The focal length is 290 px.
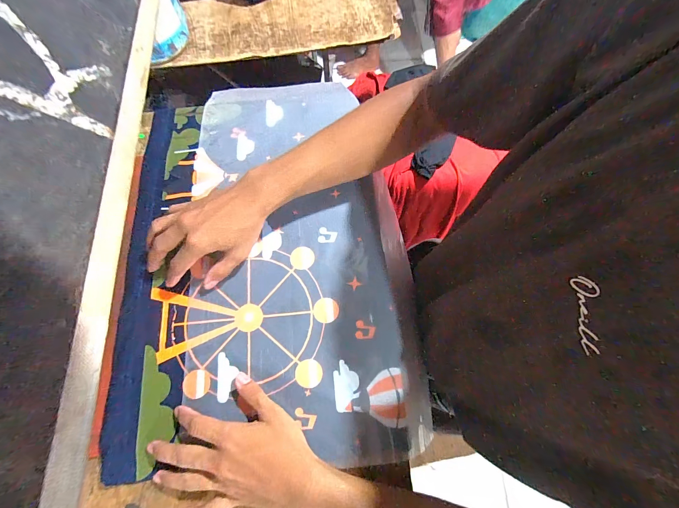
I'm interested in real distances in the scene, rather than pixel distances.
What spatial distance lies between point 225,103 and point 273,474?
1.631 ft

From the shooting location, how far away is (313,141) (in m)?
0.336

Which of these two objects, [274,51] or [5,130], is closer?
[5,130]

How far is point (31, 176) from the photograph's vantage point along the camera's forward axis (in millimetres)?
68

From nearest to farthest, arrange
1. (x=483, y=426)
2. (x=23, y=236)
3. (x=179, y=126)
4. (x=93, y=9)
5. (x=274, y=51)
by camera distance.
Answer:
(x=23, y=236)
(x=93, y=9)
(x=483, y=426)
(x=179, y=126)
(x=274, y=51)

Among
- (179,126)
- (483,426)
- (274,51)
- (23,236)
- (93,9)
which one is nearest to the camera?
(23,236)

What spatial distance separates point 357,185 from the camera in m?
0.386

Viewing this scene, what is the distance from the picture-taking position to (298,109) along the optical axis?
0.448 metres

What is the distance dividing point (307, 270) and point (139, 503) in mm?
302

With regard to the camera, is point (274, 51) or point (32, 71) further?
point (274, 51)

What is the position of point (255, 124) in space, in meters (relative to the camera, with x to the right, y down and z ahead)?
(-0.128, -0.198, 0.440)

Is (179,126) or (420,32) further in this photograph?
(420,32)

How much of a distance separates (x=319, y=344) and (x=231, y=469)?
5.50 inches

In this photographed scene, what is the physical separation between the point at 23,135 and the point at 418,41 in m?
2.087

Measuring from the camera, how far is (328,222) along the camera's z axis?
38.2cm

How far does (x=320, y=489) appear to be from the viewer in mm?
248

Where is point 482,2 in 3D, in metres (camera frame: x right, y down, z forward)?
(0.696, -1.226, 1.405)

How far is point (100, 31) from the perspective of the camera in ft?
0.292

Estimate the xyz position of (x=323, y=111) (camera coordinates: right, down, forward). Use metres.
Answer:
(-0.025, -0.221, 0.447)

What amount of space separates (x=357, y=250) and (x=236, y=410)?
230mm

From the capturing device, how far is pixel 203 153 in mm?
420

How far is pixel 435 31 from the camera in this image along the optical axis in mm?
1352

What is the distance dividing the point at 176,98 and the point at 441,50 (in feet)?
4.319
